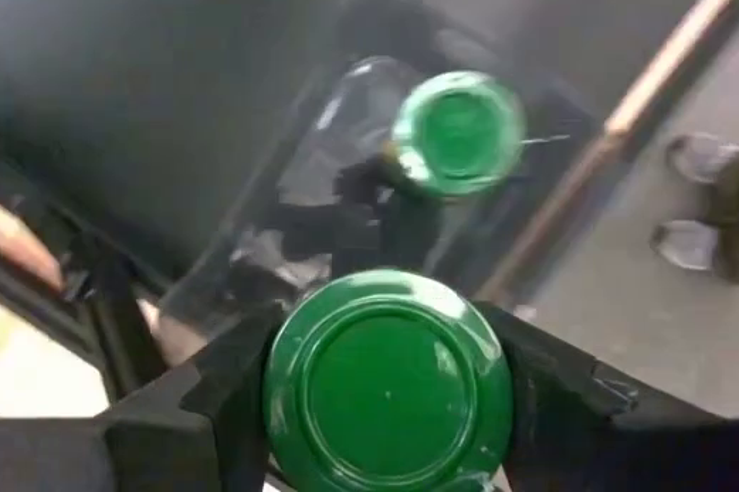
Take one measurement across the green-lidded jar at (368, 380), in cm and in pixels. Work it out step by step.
Physical size: about 4.2 cm
Edge pixels: (264, 380), (511, 380)
Apparent size = 511 - 264 = 247 px
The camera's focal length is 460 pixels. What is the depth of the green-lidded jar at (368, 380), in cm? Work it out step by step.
Depth = focal length * physical size / apparent size = 460 * 4.2 / 247 = 7.8 cm
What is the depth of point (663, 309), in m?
1.063
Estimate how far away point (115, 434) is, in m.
0.034
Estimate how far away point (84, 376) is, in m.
0.301
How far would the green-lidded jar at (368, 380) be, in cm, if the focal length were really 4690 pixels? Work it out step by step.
Depth = focal length * physical size / apparent size = 4690 * 4.2 / 247 = 79.7 cm
